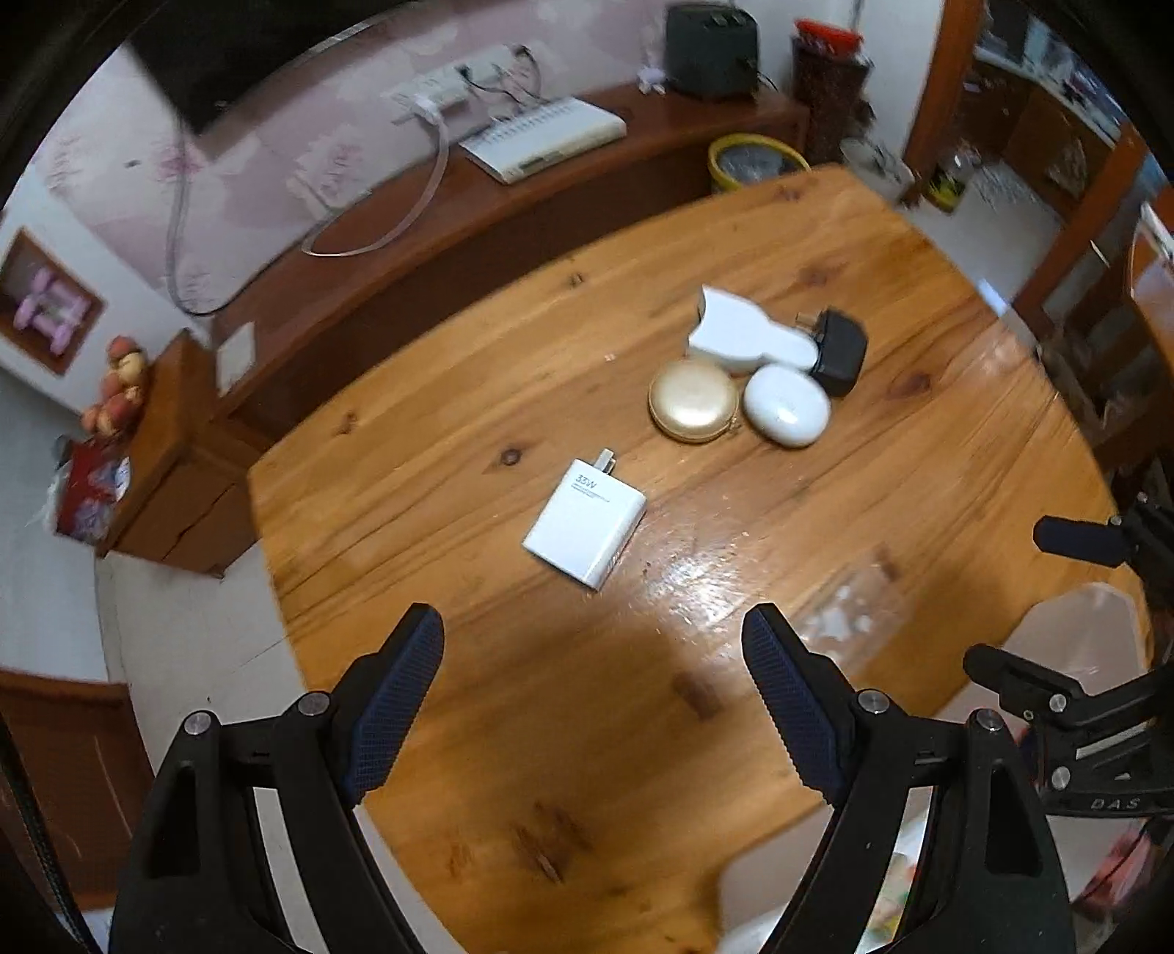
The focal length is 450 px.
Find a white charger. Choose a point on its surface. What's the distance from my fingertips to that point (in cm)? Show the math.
Where the fingertips would meet: pixel (588, 608), depth ≈ 13.1 cm
White charger: pixel (593, 511), depth ≈ 23.3 cm
Forward = object depth - fingertip depth = 23.3 - 13.1 = 10.2 cm
Right of the fingertips ≈ 0.2 cm
Down from the fingertips ≈ -2.4 cm
Straight-line distance = √(forward² + right² + down²) = √(10.2² + 0.2² + (-2.4)²) = 10.5 cm
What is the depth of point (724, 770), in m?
0.207
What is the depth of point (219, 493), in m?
0.800
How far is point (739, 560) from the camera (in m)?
0.242
